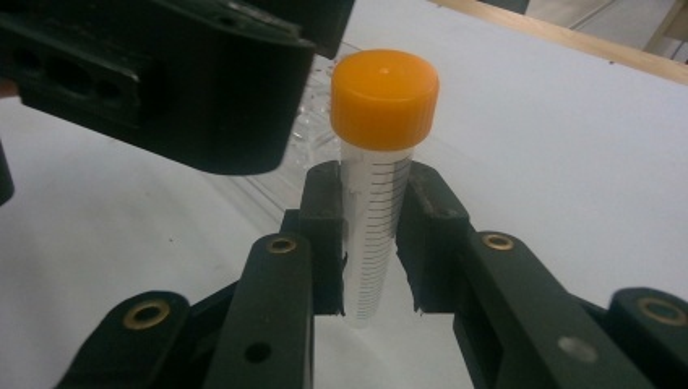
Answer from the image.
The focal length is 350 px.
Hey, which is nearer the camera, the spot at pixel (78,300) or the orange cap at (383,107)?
the orange cap at (383,107)

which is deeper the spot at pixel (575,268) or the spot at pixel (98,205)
the spot at pixel (98,205)

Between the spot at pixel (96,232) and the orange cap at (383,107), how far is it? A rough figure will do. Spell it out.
twenty-two centimetres

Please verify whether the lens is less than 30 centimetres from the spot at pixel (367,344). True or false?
true

